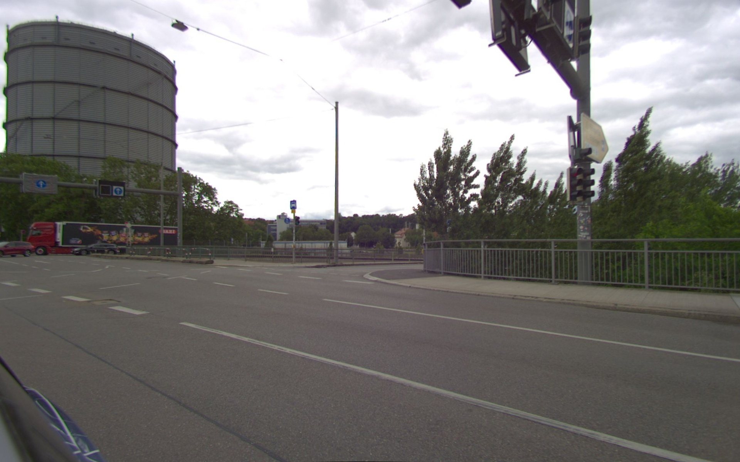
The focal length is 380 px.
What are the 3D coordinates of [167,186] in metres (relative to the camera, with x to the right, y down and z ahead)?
(-30.70, -6.60, 60.10)

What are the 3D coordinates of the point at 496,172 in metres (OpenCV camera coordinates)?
(7.24, -3.08, 21.12)

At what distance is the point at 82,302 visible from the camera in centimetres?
962

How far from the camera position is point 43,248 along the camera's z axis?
45091 millimetres

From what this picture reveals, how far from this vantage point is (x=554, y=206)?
29.7m

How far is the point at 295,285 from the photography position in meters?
13.4

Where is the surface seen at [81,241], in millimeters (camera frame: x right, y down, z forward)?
(-34535, 1408, 46944)

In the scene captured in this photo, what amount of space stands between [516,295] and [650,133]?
16.1 meters

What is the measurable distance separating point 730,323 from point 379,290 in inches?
302

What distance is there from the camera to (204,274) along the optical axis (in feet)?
60.6

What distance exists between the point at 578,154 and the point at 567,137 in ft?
2.17

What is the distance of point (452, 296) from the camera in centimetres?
1020

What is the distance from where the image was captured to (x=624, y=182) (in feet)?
64.1

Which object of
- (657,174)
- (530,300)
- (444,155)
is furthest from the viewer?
(657,174)

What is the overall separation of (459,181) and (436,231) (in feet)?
7.88

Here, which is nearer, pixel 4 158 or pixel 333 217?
pixel 333 217

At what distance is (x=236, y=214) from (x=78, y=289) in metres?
57.9

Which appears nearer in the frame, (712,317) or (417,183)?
(712,317)

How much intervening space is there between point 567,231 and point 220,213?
53520mm

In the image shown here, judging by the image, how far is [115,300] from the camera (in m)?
9.92

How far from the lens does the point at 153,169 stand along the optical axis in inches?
2426

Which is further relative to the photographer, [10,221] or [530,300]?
[10,221]

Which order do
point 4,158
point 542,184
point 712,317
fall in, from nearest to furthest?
point 712,317 < point 542,184 < point 4,158
